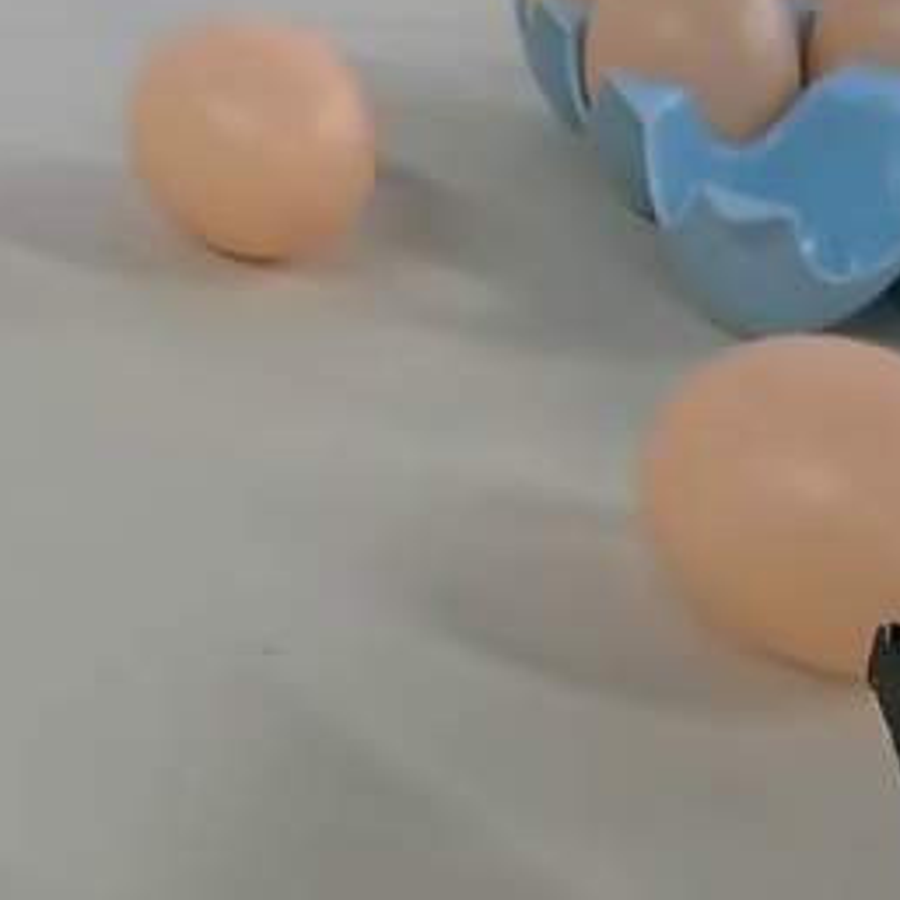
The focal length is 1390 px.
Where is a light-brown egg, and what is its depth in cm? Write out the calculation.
Location: (688, 12)
Edge pixels: (599, 0), (800, 63)
Size in the image = √((800 - 599)² + (63 - 0)²) = 211 px
Physical size ≈ 3.9 cm
Depth = focal length · physical size / size in the image = 1390 · 3.9 / 211 = 25.7 cm
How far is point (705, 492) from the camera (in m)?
0.168
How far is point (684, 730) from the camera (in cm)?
16.1
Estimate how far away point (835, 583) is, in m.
0.157
